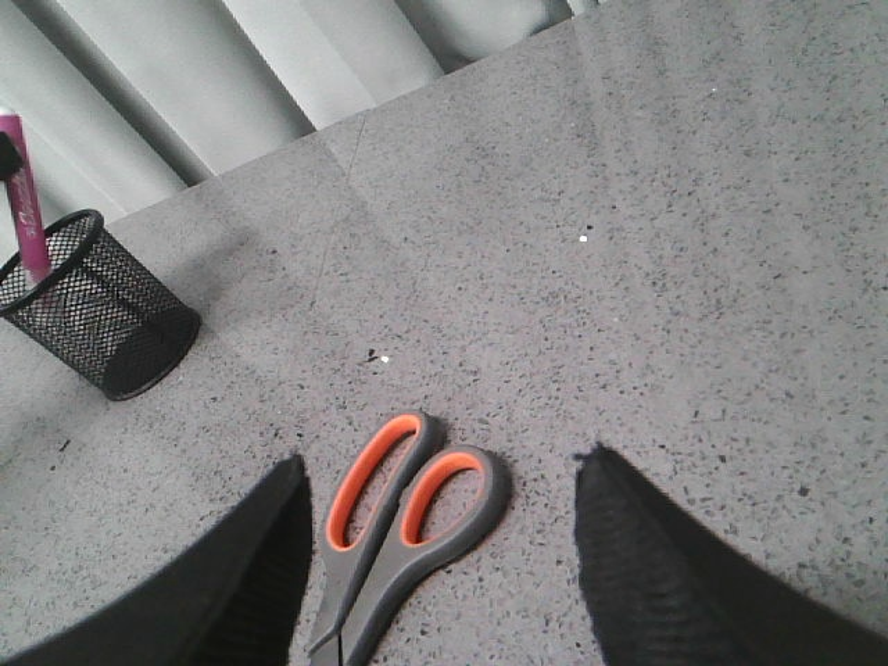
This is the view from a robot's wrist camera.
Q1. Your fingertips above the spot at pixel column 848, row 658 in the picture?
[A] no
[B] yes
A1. [B] yes

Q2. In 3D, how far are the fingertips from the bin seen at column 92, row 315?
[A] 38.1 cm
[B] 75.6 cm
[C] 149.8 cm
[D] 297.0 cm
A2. [A] 38.1 cm

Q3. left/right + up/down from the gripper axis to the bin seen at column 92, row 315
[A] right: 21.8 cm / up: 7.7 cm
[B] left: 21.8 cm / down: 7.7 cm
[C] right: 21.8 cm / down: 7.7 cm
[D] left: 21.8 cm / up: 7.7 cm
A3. [B] left: 21.8 cm / down: 7.7 cm

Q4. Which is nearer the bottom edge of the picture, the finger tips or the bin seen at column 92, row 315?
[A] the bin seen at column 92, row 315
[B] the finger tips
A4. [B] the finger tips

